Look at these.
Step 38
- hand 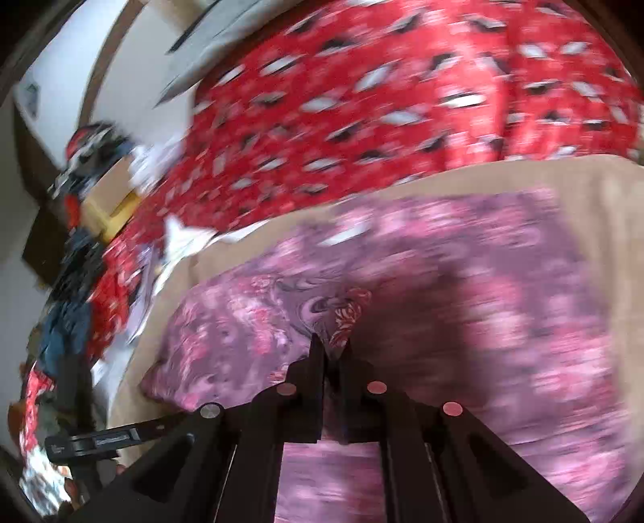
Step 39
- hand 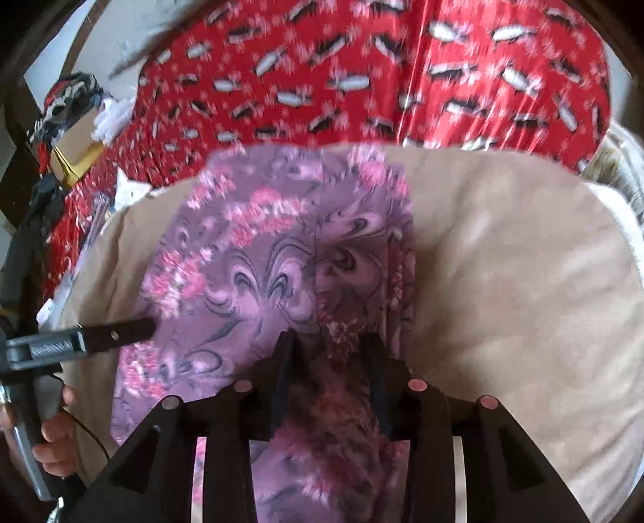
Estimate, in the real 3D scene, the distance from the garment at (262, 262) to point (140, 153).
559 millimetres
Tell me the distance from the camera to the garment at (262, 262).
145 millimetres
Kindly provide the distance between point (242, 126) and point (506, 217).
369 millimetres
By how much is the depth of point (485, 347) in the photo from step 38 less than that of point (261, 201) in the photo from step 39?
47 millimetres
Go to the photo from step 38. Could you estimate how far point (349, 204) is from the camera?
270 millimetres
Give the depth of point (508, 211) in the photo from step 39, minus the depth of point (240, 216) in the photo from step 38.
-349 millimetres
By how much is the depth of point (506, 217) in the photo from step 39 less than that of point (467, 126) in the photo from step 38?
90 millimetres
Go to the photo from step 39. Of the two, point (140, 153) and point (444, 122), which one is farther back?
Point (140, 153)
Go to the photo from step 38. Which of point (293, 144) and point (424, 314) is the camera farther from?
Point (293, 144)
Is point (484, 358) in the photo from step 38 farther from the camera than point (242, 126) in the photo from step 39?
Nope
